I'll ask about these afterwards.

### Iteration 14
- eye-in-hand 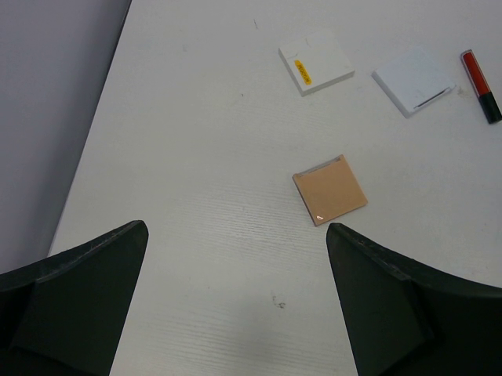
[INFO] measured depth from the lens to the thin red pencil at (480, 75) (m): 0.386

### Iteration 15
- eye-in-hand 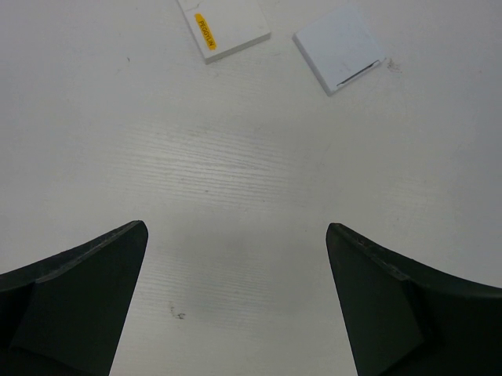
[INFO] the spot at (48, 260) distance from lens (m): 0.094
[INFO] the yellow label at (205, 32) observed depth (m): 0.308
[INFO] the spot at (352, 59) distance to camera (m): 0.324

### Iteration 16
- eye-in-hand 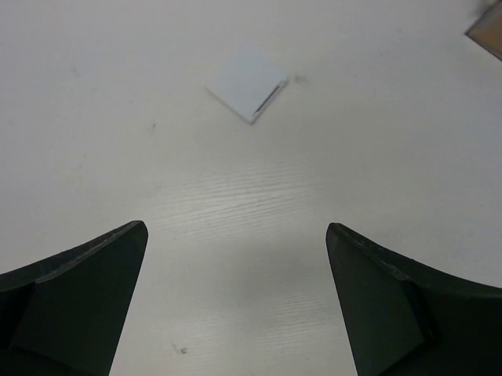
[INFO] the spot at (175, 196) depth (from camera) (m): 0.374
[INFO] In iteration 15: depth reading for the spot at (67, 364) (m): 0.087

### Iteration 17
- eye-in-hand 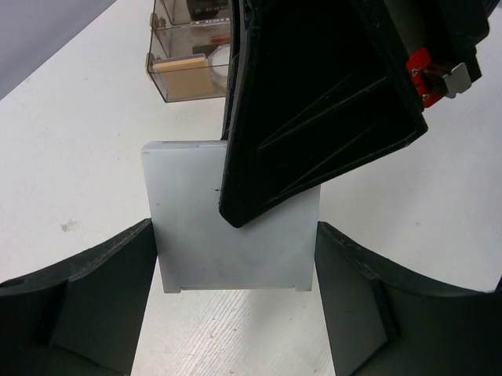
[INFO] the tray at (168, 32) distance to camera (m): 0.476
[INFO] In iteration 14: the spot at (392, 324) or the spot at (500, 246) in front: spot at (392, 324)
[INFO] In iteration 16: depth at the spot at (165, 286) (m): 0.363
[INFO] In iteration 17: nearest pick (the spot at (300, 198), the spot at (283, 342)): spot at (300, 198)
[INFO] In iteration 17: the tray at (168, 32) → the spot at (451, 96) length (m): 0.480
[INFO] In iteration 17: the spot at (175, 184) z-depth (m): 0.129
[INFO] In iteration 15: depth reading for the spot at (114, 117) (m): 0.307
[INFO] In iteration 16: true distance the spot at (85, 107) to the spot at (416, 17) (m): 0.437
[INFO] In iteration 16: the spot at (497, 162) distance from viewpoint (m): 0.358
